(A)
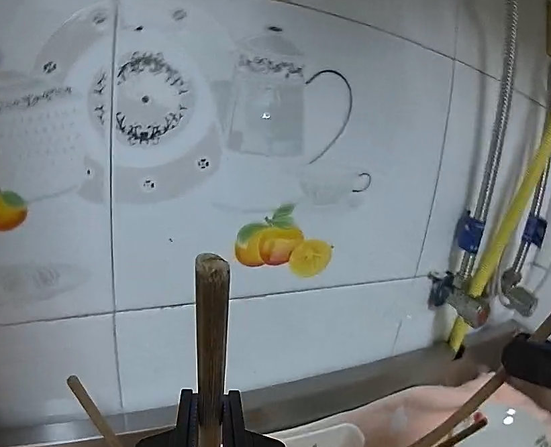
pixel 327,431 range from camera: 32.0 cm
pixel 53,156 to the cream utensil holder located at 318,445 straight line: 31.3 cm
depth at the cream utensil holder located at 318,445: 32.0 cm
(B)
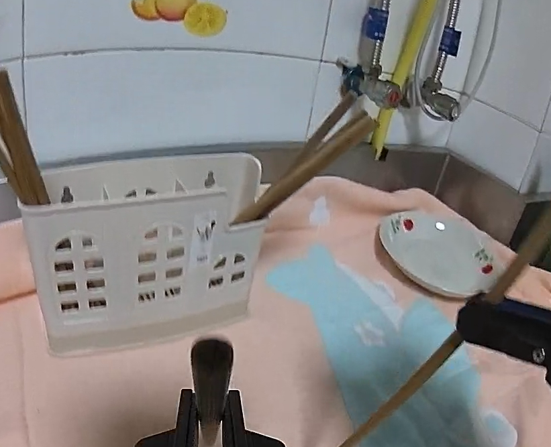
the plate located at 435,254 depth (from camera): 56.2 cm
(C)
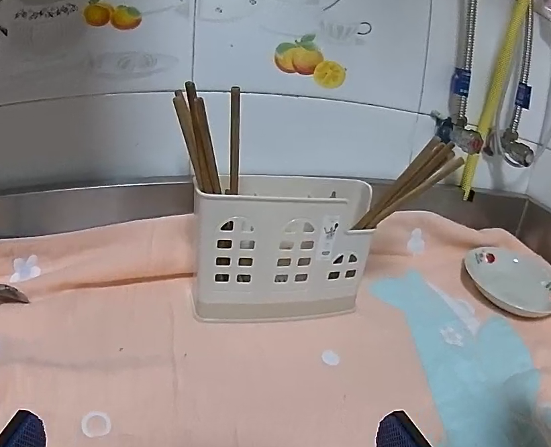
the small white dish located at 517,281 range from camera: 59.5 cm
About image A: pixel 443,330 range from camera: 53.5 cm
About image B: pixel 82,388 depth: 27.5 cm
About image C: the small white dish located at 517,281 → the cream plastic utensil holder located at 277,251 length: 44.2 cm
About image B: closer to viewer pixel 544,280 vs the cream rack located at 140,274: the cream rack located at 140,274
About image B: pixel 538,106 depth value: 53.9 cm
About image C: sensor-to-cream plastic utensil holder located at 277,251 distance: 41.1 cm
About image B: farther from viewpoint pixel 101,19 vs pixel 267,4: pixel 267,4
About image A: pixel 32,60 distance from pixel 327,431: 36.4 cm
